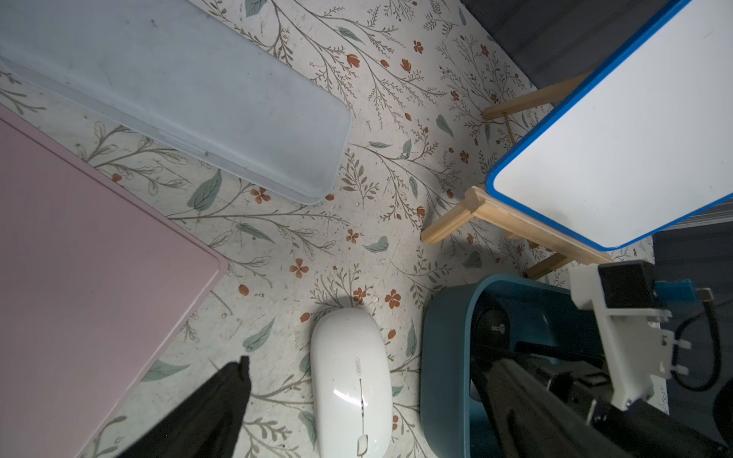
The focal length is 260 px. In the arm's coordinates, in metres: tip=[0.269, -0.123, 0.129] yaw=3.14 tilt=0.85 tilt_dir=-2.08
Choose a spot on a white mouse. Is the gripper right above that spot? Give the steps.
White mouse: pixel (349, 368)
Where the gripper would land: (290, 336)
Error right in the picture ≈ 0.035 m
Error up in the picture ≈ -0.019 m
Picture right, in the arm's axes = (cos(yaw), sin(yaw)) = (cos(3.14), sin(3.14)) = (-1.000, 0.002)
Picture up, in the arm's axes = (-sin(yaw), cos(yaw)) = (-0.002, -1.000)
Move = error right × picture right + error up × picture up = 0.035 × (-1.000, 0.002) + (-0.019) × (-0.002, -1.000) = (-0.035, 0.019) m
Target = tip + move = (0.269, -0.123) + (-0.035, 0.019) = (0.234, -0.104) m
Length of the move = √((-0.035)² + 0.019²) = 0.040 m
Lined up (within 0.02 m)? 0.040 ≥ 0.02, so no
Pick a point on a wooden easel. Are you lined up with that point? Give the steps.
Wooden easel: pixel (479, 205)
Where the gripper would land: (290, 336)
Error right in the picture ≈ 0.115 m
Error up in the picture ≈ 0.089 m
Picture right, in the arm's axes = (cos(yaw), sin(yaw)) = (cos(3.14), sin(3.14)) = (-1.000, 0.002)
Picture up, in the arm's axes = (-sin(yaw), cos(yaw)) = (-0.002, -1.000)
Move = error right × picture right + error up × picture up = 0.115 × (-1.000, 0.002) + 0.089 × (-0.002, -1.000) = (-0.115, -0.089) m
Target = tip + move = (0.269, -0.123) + (-0.115, -0.089) = (0.154, -0.212) m
Length of the move = √((-0.115)² + (-0.089)²) = 0.145 m
Lined up (within 0.02 m)? 0.145 ≥ 0.02, so no
